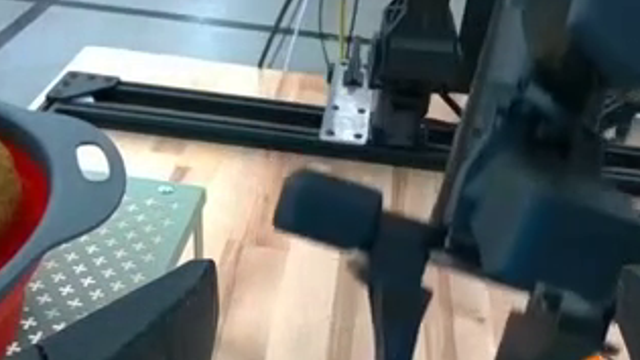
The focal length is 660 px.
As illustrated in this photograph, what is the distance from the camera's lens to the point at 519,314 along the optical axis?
312 mm

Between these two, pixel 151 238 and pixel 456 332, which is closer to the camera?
pixel 151 238

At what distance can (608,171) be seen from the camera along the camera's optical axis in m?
0.704

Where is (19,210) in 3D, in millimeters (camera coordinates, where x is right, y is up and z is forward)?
(-138, -14, 310)

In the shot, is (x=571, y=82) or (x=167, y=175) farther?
(x=167, y=175)

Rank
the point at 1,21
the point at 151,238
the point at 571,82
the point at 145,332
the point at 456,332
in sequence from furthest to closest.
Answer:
the point at 1,21
the point at 456,332
the point at 151,238
the point at 571,82
the point at 145,332

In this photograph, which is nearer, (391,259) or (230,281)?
(391,259)

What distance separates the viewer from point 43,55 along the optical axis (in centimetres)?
262.1

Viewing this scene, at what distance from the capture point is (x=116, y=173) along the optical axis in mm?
302

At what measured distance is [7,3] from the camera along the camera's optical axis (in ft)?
9.788

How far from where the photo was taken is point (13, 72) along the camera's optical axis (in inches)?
98.50

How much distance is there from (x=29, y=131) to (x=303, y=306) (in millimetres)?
277

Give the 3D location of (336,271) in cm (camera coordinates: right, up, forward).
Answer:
(1.5, -7.9, 56.8)

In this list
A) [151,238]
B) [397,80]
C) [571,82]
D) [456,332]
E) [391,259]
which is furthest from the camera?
[397,80]

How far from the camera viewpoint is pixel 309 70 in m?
2.709

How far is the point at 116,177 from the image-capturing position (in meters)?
0.299

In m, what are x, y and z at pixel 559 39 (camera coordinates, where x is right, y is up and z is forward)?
(0.081, 0.047, 0.217)

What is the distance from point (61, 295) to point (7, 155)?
0.253 ft

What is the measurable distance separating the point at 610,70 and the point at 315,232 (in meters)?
0.118

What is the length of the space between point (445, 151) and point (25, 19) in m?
2.657

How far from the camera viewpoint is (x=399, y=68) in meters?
0.627

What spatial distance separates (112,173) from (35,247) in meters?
0.056

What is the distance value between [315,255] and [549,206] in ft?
1.272
